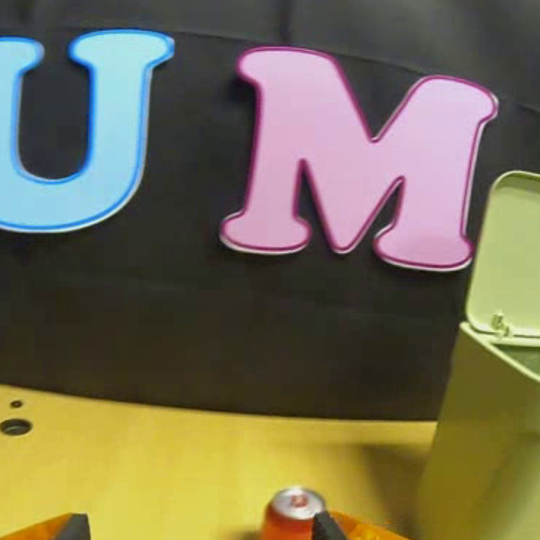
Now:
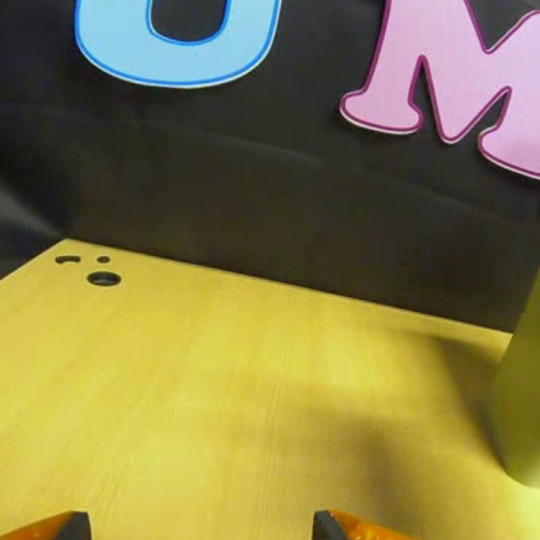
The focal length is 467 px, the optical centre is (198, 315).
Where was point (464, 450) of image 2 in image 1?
out of view
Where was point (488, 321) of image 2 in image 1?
[414, 415]
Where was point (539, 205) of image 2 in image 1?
[450, 297]
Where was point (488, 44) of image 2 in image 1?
[373, 131]
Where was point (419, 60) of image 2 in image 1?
[299, 165]
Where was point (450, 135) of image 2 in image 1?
[342, 244]
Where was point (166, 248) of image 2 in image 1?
[76, 386]
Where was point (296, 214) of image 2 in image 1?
[194, 344]
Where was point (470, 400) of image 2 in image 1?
[396, 511]
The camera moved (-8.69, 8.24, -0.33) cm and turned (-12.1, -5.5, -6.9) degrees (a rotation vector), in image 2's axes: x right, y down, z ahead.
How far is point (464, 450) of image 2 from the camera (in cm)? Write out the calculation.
In image 1: out of view, so can't triangulate
Depth by eye ≈ 45.1 cm
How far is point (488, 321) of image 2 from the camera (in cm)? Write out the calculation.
In image 1: (414, 415)
Lens distortion: too large to triangulate
Depth by eye ≈ 69.2 cm
